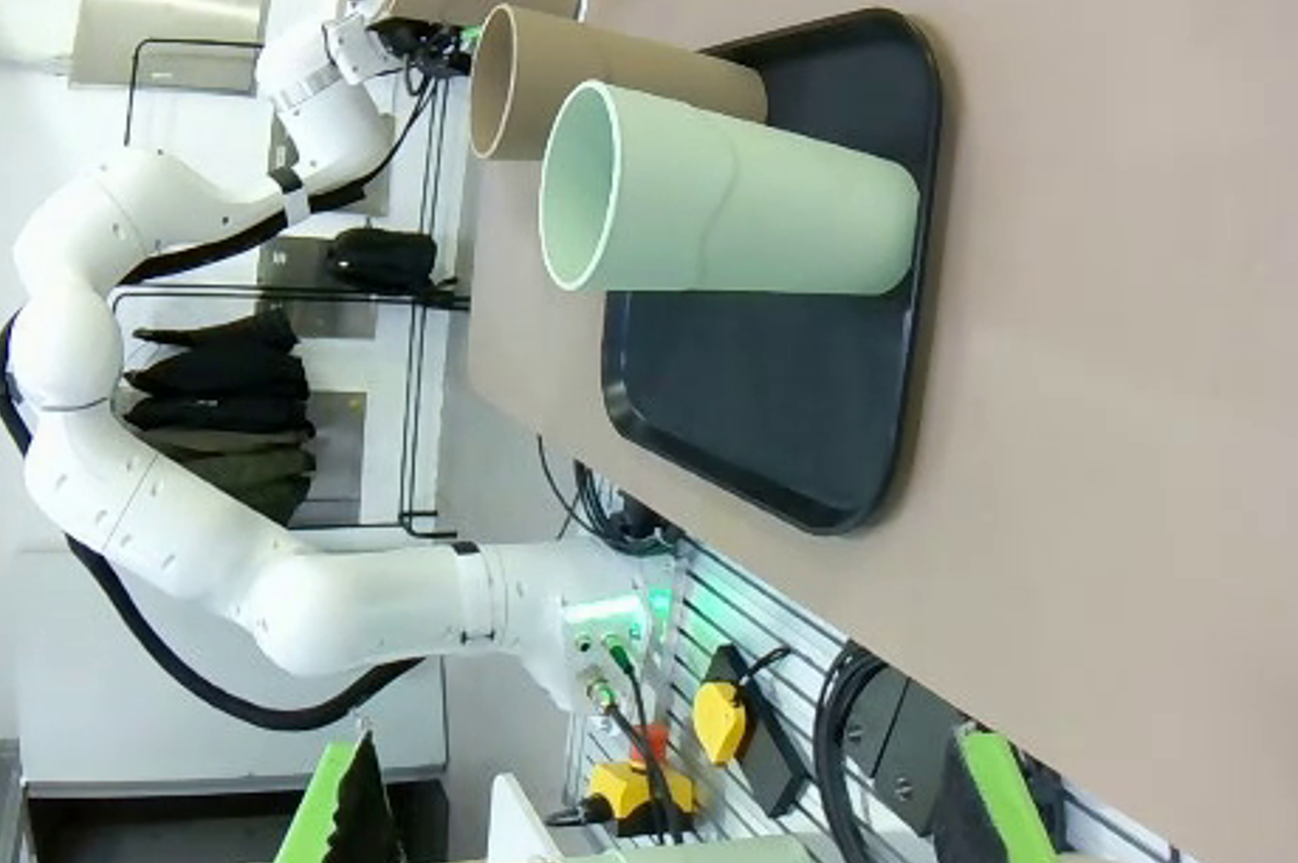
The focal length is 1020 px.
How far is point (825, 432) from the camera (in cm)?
52.2
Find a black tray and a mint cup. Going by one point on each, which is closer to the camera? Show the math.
Black tray: pixel (774, 393), depth ≈ 56.6 cm
Mint cup: pixel (667, 196), depth ≈ 38.2 cm
Comparison: 38.2 < 56.6
Answer: mint cup
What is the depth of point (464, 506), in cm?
426.9
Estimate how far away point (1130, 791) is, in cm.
34.2
